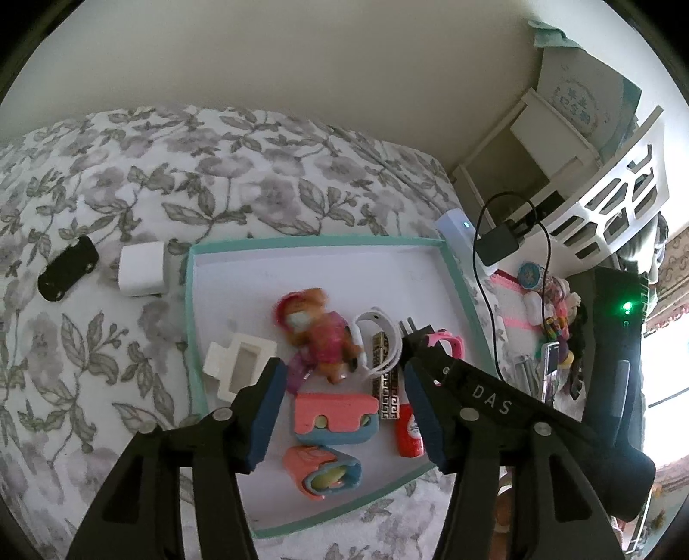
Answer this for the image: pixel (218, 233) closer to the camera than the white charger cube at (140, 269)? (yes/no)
No.
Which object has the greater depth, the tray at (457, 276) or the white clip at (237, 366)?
The tray, it's more distant.
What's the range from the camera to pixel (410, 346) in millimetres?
That's 232 mm.
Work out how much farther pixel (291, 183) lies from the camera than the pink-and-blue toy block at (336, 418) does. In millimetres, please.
By about 101 mm.
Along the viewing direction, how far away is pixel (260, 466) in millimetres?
167 mm.
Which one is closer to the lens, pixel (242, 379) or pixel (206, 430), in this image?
Pixel (206, 430), I think.
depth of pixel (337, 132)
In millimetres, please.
Its depth is about 382 mm.
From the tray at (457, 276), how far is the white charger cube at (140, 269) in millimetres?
Around 337 mm, point to point.
